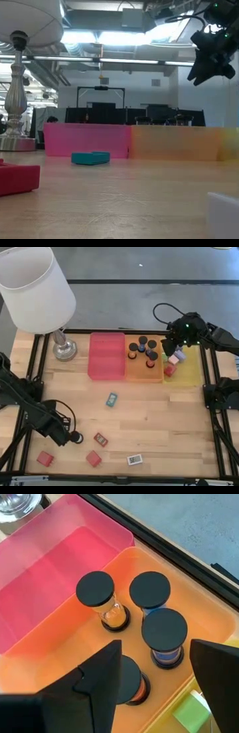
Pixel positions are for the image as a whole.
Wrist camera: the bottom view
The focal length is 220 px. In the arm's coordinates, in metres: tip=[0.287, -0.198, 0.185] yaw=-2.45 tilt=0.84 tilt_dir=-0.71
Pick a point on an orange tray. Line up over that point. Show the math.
Orange tray: at (193, 603)
Where the gripper would land: (174, 693)
Offset right in the picture: about 0.035 m
Offset up in the picture: about 0.115 m
Picture right, in the arm's axes = (cos(yaw), sin(yaw)) = (cos(-2.45), sin(-2.45)) = (-0.770, -0.638)
Picture up, in the arm's axes = (-sin(yaw), cos(yaw)) = (0.638, -0.770)
Move = offset right * picture right + offset up * picture up = 0.035 * (-0.770, -0.638) + 0.115 * (0.638, -0.770) = (0.046, -0.111) m
New position = tip + move = (0.287, -0.198) + (0.046, -0.111) = (0.333, -0.309) m
Length of the move = sqrt(0.046^2 + (-0.111)^2) = 0.120 m
Already lined up (within 0.02 m)? 0.120 >= 0.02, so no
